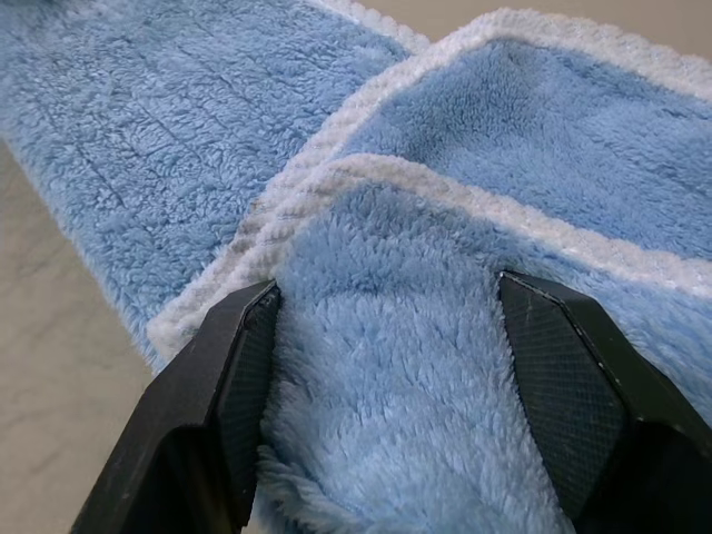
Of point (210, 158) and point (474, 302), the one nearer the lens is point (474, 302).
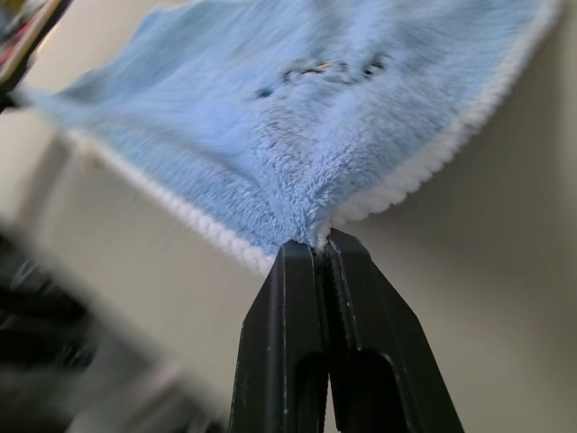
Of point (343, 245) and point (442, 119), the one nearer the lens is point (343, 245).
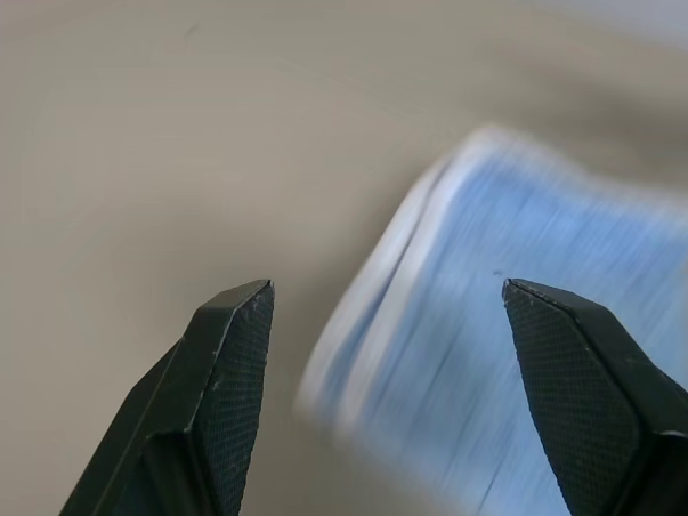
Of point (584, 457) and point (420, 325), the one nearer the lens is point (584, 457).
